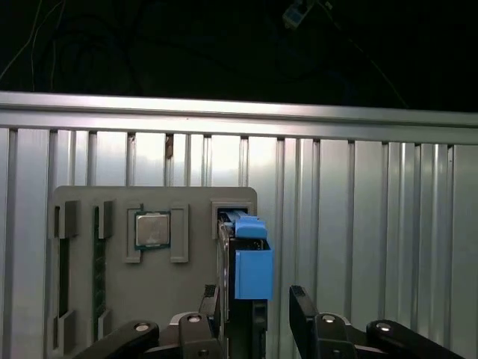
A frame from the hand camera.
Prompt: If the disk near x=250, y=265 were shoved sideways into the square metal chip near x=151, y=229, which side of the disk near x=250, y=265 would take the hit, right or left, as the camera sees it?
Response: Left.

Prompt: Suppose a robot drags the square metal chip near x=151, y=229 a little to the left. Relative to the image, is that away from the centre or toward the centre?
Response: Away from the centre.

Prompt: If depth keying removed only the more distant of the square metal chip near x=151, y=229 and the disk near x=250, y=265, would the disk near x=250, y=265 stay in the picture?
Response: Yes.

